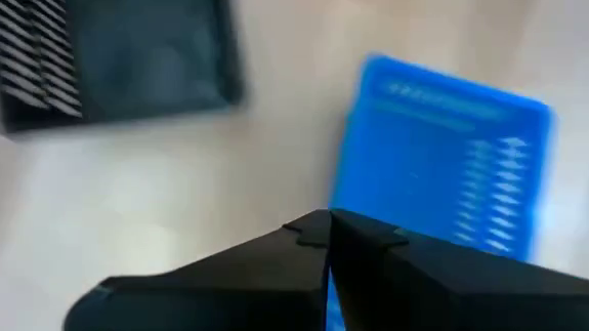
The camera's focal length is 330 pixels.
**depth from camera for point (170, 218)**
around 21.4 cm

**Locate a blue basket with one point.**
(444, 156)

**If I'm looking through this camera, how far away is point (392, 201)?**
around 23.0 cm

